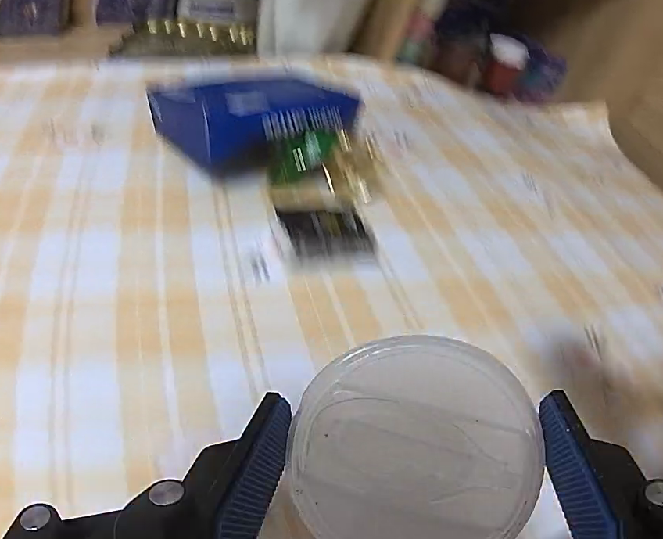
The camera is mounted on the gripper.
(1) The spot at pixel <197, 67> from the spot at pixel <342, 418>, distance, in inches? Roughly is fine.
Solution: My estimate is 20 in.
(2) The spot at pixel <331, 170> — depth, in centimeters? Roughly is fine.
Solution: It's roughly 37 cm from the lens.
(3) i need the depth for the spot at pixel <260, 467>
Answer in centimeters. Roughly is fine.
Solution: Roughly 10 cm.
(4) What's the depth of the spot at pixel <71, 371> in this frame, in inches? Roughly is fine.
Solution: That's 8 in.
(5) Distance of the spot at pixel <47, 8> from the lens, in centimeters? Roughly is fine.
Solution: The depth is 55 cm.
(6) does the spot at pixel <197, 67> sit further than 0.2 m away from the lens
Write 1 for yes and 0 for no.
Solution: 1
